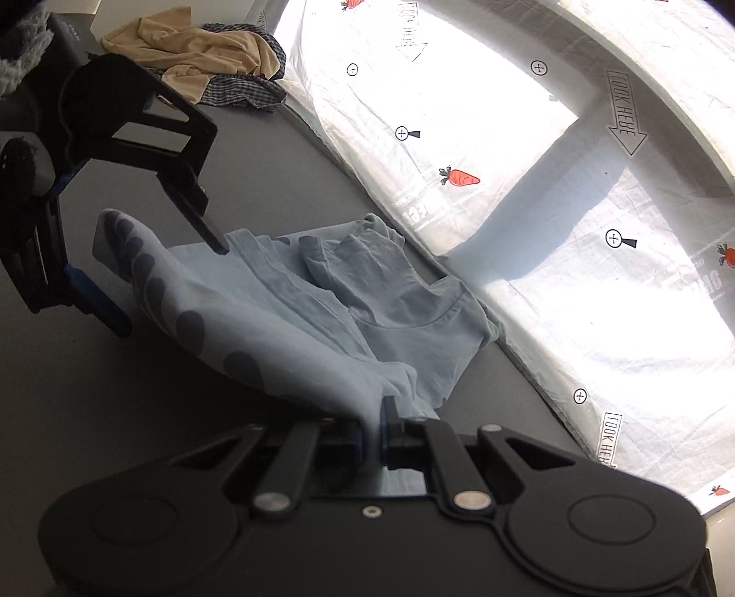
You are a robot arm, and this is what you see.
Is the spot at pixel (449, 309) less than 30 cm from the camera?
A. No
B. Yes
A.
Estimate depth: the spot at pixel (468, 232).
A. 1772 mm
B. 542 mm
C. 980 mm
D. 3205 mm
B.
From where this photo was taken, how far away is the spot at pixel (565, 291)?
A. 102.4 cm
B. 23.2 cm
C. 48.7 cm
C.
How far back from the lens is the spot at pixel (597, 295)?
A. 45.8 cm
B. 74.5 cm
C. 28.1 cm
A.
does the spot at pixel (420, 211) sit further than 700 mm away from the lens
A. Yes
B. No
B.
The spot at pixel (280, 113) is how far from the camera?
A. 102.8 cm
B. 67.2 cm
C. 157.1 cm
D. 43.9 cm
B.
